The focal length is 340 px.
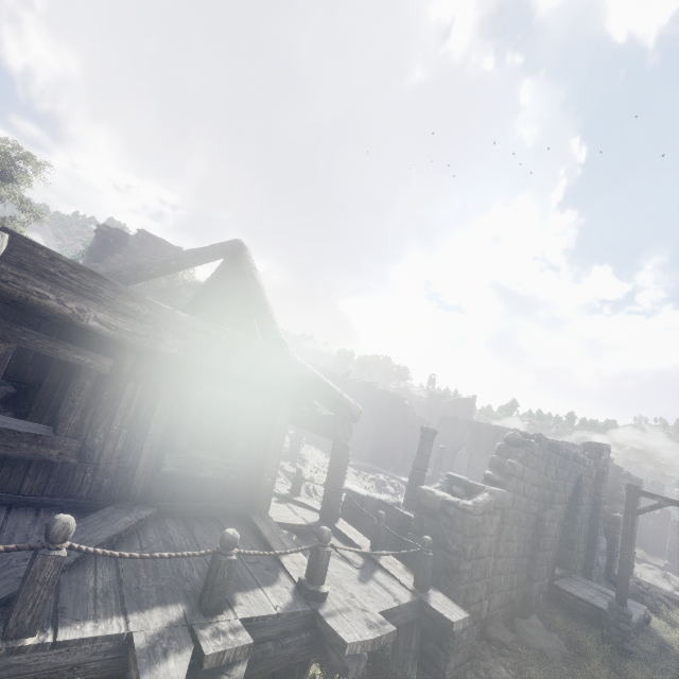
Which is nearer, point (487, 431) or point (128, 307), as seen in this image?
point (128, 307)

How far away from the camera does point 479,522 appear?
23.4ft

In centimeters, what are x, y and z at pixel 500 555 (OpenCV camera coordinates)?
(418, 561, 883)

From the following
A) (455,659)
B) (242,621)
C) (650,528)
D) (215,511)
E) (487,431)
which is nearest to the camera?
(242,621)

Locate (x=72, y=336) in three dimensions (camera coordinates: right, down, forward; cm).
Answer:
(-359, -4, 457)

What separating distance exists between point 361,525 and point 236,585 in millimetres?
5745

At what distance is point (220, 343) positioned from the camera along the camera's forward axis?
19.0 feet

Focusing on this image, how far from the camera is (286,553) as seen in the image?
4137 mm

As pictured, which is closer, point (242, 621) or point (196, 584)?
point (242, 621)

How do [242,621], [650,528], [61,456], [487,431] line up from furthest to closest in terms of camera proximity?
[650,528]
[487,431]
[61,456]
[242,621]

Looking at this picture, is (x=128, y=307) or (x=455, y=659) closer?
(x=128, y=307)

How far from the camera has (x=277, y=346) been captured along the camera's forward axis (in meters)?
6.51

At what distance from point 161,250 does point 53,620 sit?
27.5 m

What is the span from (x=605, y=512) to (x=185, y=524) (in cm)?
2476

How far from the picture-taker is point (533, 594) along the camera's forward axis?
1006 cm

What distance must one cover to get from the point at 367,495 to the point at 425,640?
3100 millimetres

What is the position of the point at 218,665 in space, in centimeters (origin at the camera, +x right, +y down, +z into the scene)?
(-107, 286, 298)

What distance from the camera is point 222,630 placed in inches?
128

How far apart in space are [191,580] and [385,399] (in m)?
31.7

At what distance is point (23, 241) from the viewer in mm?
4227

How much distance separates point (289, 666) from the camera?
4.09 meters

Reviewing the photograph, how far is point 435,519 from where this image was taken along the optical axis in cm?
748

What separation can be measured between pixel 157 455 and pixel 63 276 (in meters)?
2.81
